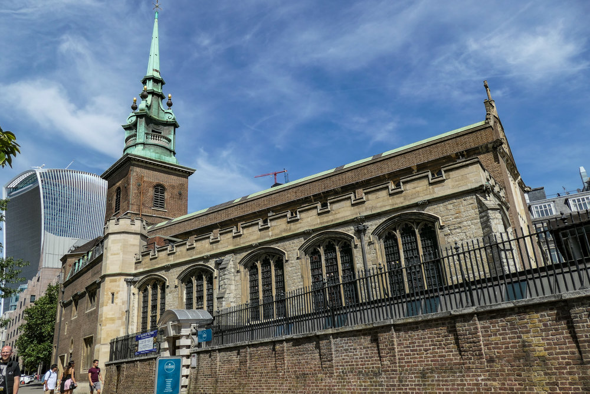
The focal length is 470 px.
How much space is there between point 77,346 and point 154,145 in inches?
727

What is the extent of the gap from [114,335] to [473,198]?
1990 centimetres

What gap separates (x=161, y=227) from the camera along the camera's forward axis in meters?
35.1

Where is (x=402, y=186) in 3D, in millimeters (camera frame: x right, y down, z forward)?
(4319, -426, 18688)

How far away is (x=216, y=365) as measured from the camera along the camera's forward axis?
51.9 feet

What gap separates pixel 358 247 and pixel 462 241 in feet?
13.9

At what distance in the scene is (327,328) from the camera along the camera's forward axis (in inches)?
487

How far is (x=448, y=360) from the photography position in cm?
987

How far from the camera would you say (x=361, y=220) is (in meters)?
19.1

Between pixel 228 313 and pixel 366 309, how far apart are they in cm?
617

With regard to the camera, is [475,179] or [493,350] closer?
[493,350]

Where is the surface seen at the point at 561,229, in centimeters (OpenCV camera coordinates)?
(526, 64, 920)

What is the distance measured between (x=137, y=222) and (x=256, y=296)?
10.9 meters

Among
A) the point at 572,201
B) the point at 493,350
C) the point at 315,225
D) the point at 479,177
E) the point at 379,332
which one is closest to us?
the point at 493,350

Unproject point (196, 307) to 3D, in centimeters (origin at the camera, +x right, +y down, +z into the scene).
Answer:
(-501, 562, 2375)

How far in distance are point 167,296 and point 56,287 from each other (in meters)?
37.5

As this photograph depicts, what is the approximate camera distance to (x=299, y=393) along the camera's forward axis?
12.5 meters

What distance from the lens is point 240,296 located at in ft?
72.3

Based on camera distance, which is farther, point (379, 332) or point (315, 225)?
point (315, 225)

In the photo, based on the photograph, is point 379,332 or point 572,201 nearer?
point 379,332

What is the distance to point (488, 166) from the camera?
21.9 meters

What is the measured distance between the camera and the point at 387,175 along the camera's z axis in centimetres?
2411

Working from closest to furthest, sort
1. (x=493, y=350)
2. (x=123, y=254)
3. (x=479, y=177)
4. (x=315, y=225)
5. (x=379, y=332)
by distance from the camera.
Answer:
(x=493, y=350) → (x=379, y=332) → (x=479, y=177) → (x=315, y=225) → (x=123, y=254)
